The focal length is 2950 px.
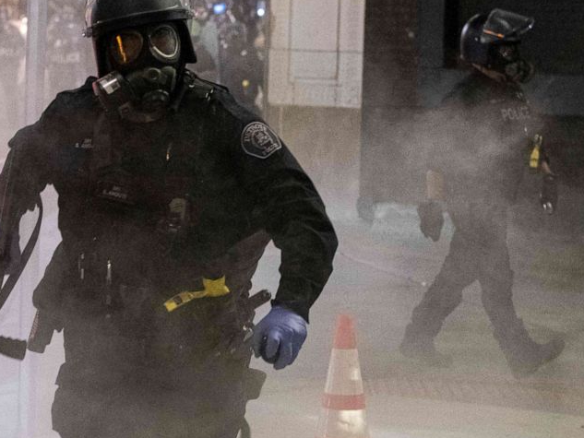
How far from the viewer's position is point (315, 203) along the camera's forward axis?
6937 mm

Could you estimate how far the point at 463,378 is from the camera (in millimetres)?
13831

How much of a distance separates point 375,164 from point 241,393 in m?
16.7

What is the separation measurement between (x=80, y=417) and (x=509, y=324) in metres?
6.93

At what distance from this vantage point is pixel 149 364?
6.83 meters

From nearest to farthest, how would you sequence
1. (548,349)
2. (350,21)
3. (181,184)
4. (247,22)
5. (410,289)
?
(181,184)
(548,349)
(410,289)
(350,21)
(247,22)

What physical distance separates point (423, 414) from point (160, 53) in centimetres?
562

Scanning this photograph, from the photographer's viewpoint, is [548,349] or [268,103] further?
[268,103]

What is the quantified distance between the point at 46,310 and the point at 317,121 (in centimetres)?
1660

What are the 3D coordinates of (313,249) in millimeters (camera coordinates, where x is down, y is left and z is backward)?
(70, -49, -6806)

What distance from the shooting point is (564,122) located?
23.0 metres

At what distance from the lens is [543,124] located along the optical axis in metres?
23.0

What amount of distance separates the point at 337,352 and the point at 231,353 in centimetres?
161

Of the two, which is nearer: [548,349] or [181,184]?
[181,184]

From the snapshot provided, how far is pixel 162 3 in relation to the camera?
6.98 metres

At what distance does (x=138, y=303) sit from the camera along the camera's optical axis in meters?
6.82

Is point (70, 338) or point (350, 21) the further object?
point (350, 21)

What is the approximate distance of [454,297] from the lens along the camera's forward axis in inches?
553

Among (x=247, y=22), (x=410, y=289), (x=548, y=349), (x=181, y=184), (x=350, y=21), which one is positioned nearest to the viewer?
(x=181, y=184)

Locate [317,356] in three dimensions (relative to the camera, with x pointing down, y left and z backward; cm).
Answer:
(68, -13, -1461)

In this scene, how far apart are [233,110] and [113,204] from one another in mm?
412

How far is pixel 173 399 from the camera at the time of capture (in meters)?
6.83

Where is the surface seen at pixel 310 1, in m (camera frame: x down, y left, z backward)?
(-1.74, -0.15, -23.53)
